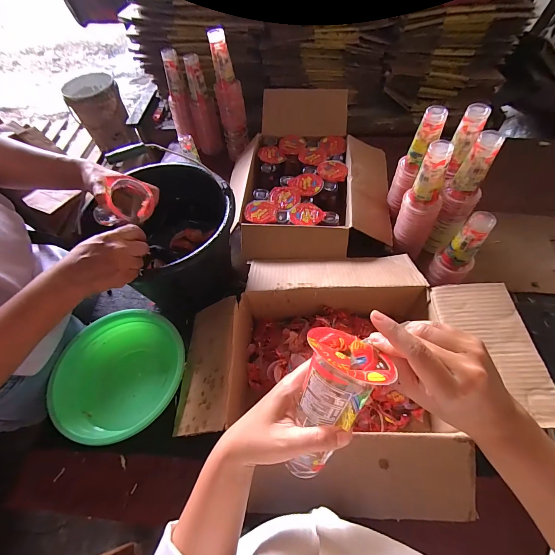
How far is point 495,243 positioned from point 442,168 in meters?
0.320

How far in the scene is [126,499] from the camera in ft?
1.614

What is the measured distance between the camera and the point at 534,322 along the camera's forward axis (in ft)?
2.048

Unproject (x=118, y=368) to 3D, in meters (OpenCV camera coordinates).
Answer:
(-0.307, 0.176, 0.577)

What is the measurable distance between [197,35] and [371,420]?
1.100 metres

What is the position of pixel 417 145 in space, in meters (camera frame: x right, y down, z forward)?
(0.278, -0.263, 0.595)

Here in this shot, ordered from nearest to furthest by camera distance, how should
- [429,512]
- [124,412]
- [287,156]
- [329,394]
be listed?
[329,394], [429,512], [124,412], [287,156]

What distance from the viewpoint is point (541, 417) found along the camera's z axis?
0.397m

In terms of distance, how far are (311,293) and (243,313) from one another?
0.431 ft

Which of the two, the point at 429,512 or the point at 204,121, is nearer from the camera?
the point at 429,512

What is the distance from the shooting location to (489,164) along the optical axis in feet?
1.751

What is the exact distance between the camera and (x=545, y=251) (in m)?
0.694

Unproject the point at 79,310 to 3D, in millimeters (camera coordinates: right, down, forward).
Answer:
(-422, 70, 640)

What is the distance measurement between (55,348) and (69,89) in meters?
2.093

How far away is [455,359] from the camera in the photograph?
0.210 meters

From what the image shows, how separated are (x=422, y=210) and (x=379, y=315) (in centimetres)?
46.4

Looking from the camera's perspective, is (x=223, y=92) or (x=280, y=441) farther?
(x=223, y=92)

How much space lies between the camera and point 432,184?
54.6 centimetres

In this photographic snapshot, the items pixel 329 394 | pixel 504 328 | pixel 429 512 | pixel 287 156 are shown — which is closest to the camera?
pixel 329 394

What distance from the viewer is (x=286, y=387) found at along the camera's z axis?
26.4 cm

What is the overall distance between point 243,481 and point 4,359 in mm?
309

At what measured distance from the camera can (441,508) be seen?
40.0cm
